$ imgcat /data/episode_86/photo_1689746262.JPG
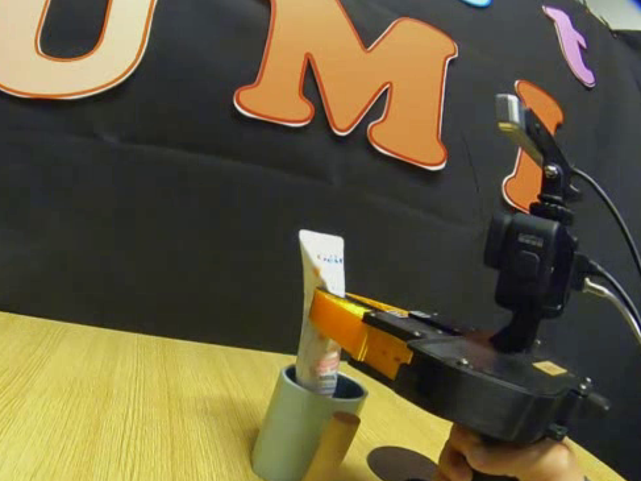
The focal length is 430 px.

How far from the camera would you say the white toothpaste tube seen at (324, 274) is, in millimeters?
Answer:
~304 mm
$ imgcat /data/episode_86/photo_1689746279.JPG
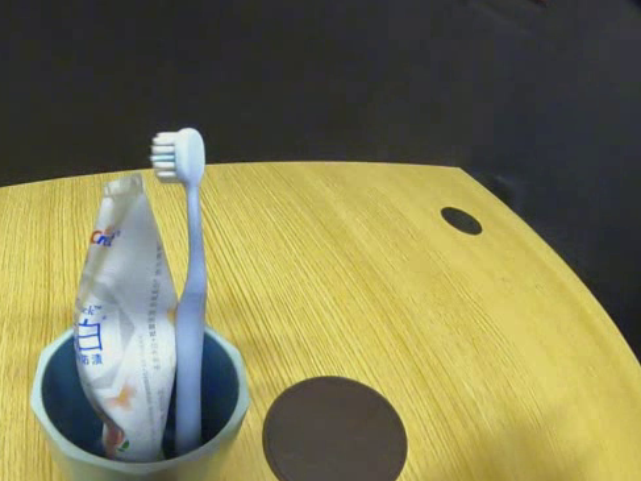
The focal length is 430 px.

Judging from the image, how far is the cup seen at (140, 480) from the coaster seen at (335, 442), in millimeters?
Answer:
~147 mm
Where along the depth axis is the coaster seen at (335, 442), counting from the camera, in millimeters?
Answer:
~227 mm
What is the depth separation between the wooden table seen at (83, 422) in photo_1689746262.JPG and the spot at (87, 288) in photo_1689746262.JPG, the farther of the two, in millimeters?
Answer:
~258 mm
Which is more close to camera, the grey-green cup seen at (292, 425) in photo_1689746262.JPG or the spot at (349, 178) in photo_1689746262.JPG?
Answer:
the grey-green cup seen at (292, 425) in photo_1689746262.JPG
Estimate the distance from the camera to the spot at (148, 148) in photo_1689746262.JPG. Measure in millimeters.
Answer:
~572 mm
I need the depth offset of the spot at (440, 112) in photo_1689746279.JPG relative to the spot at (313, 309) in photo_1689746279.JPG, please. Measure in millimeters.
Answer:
~237 mm
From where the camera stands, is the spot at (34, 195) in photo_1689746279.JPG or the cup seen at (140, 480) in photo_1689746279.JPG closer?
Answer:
the cup seen at (140, 480) in photo_1689746279.JPG
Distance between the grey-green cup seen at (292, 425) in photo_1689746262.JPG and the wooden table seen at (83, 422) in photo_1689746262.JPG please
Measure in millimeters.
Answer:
~197 mm
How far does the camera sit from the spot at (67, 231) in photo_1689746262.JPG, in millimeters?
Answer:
~540 mm
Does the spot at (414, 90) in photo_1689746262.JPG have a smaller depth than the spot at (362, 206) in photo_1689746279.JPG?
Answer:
no
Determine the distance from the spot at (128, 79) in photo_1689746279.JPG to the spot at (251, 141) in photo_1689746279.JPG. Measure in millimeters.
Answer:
~161 mm
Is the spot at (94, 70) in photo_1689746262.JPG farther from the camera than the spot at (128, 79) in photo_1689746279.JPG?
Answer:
yes
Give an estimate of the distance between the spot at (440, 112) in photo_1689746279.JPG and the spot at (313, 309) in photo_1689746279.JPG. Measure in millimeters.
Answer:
~398 mm
